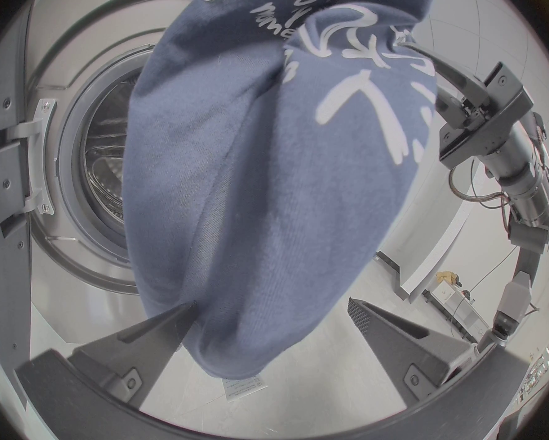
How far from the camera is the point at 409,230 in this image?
1984mm

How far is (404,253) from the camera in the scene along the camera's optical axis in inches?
80.30

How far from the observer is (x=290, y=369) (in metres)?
0.42

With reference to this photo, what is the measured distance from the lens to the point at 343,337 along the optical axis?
0.64m

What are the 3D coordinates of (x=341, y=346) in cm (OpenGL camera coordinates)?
(31.4, -57.7, -58.8)

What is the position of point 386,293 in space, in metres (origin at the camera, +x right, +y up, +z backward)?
(1.101, -0.711, -1.301)

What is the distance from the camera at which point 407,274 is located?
142.3cm

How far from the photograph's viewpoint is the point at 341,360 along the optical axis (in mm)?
517

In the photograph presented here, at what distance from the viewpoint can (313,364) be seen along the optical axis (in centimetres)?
46.7

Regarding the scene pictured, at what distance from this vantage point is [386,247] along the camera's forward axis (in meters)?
2.19

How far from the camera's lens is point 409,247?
1967mm

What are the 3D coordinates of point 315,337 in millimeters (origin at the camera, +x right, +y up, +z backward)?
(179, -506, -590)
